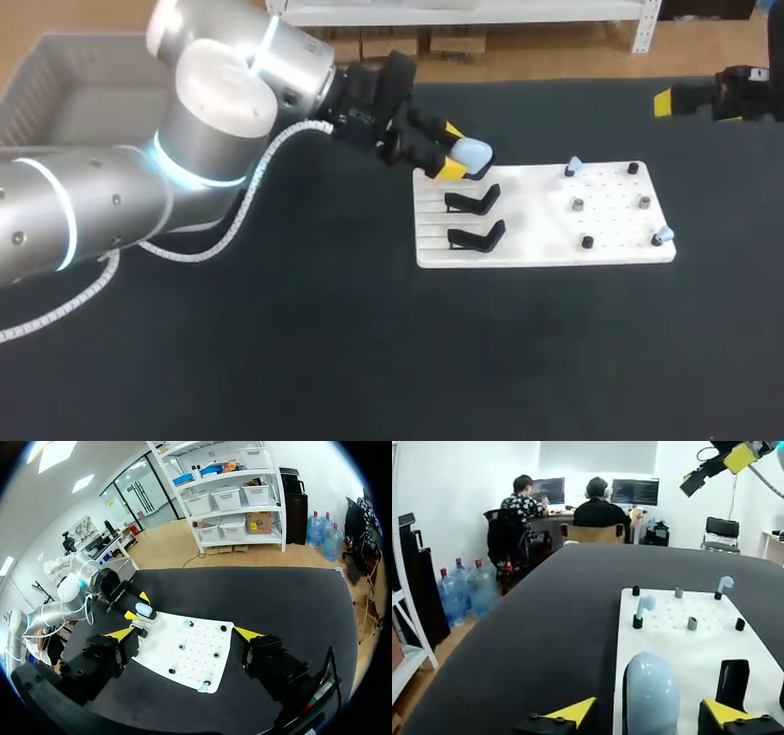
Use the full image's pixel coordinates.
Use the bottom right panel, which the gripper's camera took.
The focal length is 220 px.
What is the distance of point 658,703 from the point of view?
0.080 metres

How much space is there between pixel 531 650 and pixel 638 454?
2746mm

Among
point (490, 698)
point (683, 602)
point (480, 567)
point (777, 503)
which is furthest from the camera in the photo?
point (777, 503)

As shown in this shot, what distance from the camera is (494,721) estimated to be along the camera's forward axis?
0.140m

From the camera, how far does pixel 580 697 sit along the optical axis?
16.1 centimetres

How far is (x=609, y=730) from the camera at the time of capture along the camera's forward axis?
0.130 metres

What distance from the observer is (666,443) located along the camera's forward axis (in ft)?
7.209

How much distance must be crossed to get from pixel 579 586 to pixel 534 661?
181mm

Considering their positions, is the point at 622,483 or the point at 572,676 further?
the point at 622,483

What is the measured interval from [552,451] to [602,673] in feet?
9.812

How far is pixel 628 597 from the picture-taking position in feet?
0.988

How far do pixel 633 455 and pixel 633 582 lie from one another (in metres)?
2.557

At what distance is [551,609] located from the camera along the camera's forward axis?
298 millimetres

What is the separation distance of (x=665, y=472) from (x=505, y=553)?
6.445 feet

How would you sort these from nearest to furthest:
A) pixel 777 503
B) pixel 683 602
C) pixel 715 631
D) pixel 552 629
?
1. pixel 715 631
2. pixel 552 629
3. pixel 683 602
4. pixel 777 503

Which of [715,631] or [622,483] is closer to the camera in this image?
[715,631]

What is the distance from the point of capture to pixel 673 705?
0.080 metres

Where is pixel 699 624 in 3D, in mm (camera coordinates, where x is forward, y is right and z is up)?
(226, 123, -40)

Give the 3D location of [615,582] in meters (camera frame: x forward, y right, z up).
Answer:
(0.377, 0.046, 0.010)

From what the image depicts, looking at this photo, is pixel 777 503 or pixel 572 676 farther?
pixel 777 503

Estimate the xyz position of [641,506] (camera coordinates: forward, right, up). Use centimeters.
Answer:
(252.4, 59.3, 99.1)

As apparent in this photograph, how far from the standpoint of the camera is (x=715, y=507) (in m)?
2.317

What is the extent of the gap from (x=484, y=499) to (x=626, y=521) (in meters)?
1.647
